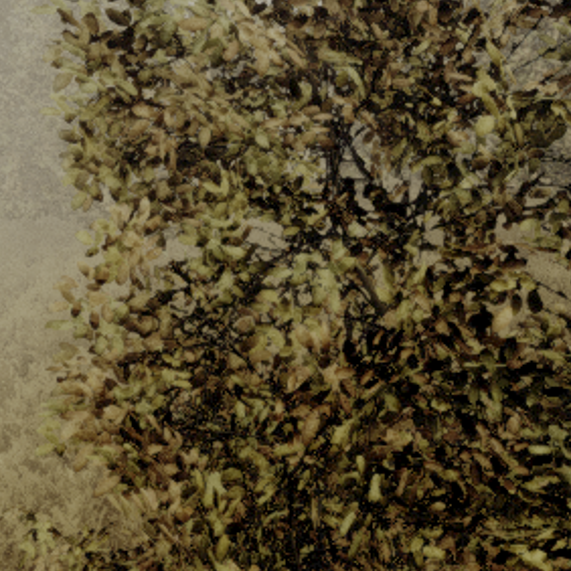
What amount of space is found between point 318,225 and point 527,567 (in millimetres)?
1051

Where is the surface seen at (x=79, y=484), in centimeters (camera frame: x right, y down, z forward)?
(-183, 169, 592)

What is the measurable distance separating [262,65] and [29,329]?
8107mm

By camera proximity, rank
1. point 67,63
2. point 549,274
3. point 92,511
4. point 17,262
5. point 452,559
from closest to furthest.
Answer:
point 67,63 < point 452,559 < point 92,511 < point 549,274 < point 17,262

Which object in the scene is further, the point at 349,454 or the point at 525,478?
the point at 525,478

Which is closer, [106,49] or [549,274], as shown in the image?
[106,49]

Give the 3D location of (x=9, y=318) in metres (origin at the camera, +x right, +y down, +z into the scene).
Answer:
(-3.83, 0.41, 8.88)

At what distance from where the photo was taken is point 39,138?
12.4m

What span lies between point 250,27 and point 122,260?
0.67m

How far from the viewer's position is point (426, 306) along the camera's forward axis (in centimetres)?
137

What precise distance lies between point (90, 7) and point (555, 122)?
170 cm

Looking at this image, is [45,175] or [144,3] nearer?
[144,3]

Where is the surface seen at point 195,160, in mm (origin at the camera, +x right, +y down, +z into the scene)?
(-383, -532, 2637)

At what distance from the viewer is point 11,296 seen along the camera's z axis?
10710 millimetres

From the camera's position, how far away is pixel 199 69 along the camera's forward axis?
212cm

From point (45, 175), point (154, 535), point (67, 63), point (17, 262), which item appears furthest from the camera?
point (45, 175)

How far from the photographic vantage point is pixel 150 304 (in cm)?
223

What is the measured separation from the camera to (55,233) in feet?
43.0

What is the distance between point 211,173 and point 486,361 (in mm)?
1623

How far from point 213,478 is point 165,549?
348 millimetres

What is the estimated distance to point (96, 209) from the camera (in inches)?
452

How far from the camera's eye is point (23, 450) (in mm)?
6453

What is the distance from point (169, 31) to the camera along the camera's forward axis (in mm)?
1698
